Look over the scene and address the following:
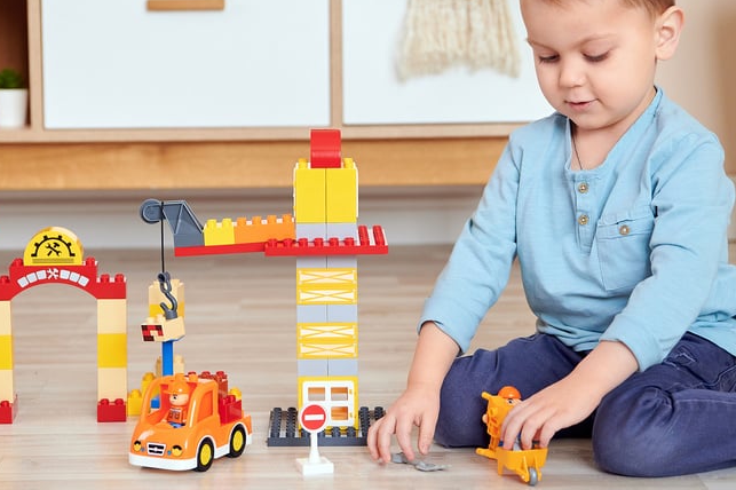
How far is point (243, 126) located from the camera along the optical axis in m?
2.03

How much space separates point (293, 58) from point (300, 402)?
34.4 inches

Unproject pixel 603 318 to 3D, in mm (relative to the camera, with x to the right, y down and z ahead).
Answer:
(222, 69, 1264)

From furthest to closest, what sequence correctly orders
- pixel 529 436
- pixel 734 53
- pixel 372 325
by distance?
pixel 734 53, pixel 372 325, pixel 529 436

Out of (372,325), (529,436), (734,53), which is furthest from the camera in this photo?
(734,53)

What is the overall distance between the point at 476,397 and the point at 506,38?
897 mm

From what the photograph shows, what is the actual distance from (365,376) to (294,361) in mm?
111

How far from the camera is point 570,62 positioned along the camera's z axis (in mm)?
1179

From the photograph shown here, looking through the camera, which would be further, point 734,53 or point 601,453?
point 734,53

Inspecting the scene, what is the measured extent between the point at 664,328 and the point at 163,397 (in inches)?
17.5

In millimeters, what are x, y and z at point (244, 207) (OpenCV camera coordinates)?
(-230, -69, 2438)

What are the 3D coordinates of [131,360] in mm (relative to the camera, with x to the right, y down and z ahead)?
(-289, 140, 1601)

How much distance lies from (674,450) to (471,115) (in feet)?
3.24

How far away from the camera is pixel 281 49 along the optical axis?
2.01 m

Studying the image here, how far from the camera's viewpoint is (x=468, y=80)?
2.04 metres

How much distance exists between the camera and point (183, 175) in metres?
2.06

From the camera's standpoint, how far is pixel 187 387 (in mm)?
1168

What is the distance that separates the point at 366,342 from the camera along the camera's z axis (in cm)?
169

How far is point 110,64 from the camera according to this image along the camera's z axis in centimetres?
199

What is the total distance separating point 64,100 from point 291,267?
49cm

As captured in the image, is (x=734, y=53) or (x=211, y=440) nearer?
(x=211, y=440)

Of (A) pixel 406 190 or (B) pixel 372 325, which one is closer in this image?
(B) pixel 372 325

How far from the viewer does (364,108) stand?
2028 mm
